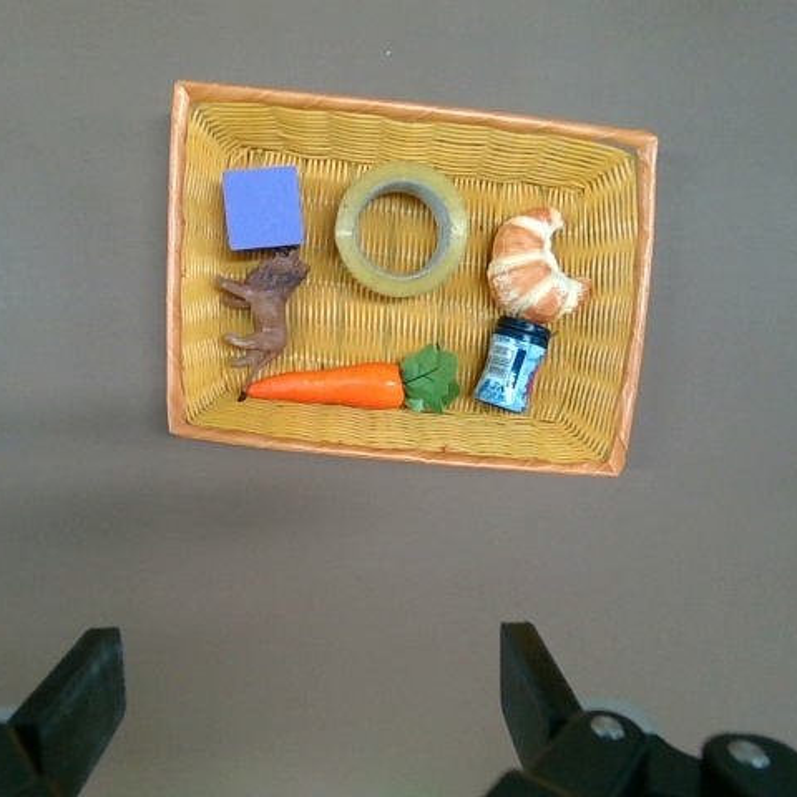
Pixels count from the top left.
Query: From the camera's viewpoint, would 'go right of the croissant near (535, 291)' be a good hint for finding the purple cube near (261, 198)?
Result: no
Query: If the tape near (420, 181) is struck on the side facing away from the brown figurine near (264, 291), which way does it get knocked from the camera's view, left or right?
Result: left
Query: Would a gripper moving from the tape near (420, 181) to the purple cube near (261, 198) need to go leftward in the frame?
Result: yes
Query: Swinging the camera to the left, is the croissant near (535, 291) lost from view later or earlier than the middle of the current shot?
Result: earlier
